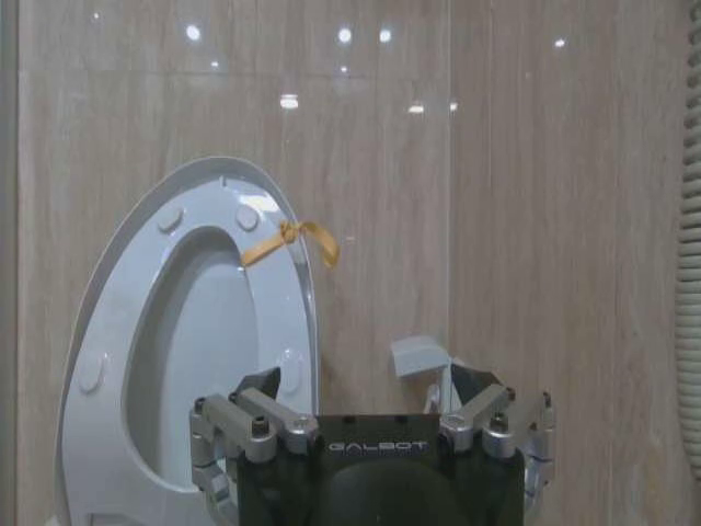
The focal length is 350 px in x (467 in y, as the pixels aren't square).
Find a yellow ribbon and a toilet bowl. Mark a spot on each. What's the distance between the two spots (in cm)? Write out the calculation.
Yellow ribbon: pixel (288, 235), depth ~ 57.1 cm
Toilet bowl: pixel (176, 322), depth ~ 60.0 cm
Difference across the image ~ 22.4 cm
Depth difference = 60.0 - 57.1 = 2.9 cm
Straight-line distance = sqrt(difference across the image**2 + depth difference**2) = sqrt(22.4**2 + 2.9**2) = 22.6 cm
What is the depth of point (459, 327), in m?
0.745
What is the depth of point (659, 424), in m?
0.256
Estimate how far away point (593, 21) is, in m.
0.344
